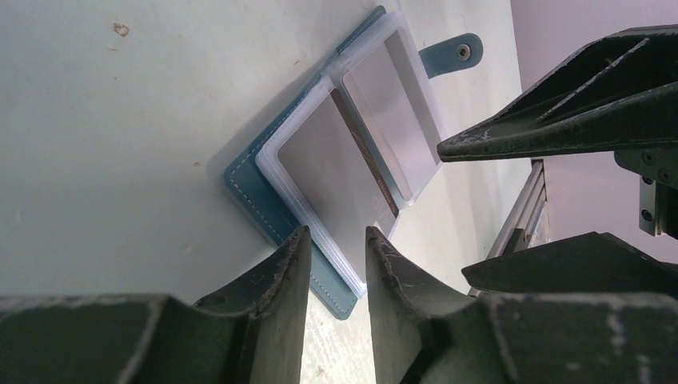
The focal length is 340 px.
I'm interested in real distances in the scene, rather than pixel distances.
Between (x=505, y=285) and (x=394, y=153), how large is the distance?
8.8cm

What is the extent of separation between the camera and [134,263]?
0.106m

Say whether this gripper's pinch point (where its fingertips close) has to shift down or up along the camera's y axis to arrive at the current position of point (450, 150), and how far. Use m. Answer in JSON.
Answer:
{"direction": "up", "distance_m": 0.035}

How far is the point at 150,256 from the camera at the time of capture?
0.360 feet

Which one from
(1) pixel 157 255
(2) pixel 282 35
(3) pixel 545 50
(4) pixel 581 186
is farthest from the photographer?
(4) pixel 581 186

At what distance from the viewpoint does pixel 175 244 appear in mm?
116

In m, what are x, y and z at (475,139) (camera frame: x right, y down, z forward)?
(0.054, -0.021, 0.137)

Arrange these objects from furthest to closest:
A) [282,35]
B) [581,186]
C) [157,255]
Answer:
[581,186] > [282,35] > [157,255]

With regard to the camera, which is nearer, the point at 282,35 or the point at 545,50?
the point at 282,35

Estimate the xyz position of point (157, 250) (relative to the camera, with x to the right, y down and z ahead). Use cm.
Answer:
(-6.0, 1.9, 11.1)

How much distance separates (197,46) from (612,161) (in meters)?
0.639

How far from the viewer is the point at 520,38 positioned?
21.01 inches

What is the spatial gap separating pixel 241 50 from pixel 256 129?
3.2cm

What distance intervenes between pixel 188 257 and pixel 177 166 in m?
0.032

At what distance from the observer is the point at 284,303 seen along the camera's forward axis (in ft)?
0.253

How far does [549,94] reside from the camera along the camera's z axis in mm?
145

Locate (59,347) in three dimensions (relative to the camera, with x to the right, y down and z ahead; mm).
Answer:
(-25, 14, 31)

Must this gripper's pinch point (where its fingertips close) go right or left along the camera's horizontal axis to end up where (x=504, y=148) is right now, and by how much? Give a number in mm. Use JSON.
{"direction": "right", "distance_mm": 63}

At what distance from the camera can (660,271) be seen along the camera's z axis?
0.143 meters

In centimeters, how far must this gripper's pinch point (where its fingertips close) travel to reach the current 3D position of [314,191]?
2.1

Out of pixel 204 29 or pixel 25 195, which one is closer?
pixel 25 195

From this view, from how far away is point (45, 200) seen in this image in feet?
0.296

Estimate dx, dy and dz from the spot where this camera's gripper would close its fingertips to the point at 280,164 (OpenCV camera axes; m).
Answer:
(-0.022, -0.029, -0.013)

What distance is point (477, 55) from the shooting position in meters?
0.214

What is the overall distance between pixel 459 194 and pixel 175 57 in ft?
0.848

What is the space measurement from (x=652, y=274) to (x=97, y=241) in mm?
207

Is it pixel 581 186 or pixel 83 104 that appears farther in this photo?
pixel 581 186
